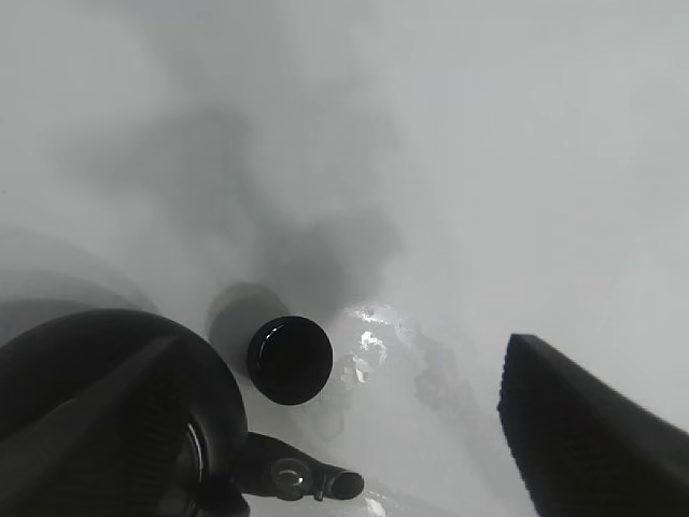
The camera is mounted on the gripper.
Identify whichever of the point at (657, 117) and the point at (463, 141) lies farther from the camera. Answer in a sentence. I think the point at (657, 117).
Determine whether the point at (459, 69) or the point at (225, 294) is closer to the camera. Tell me briefly. The point at (225, 294), it seems.
Let me know the depth of the point at (419, 175). Tell me briefly. Roughly 16.7in from the viewpoint.
Does the camera see the point at (365, 290) from a shorter distance than the point at (501, 267)? (yes/no) yes
How far does the point at (419, 175) sit from the point at (225, 294)? Answer in a sentence. It comes to 7.1in.
Please determine how far apart the point at (463, 141) and the point at (501, 267) are. Tell me briefly. Close to 4.4in.
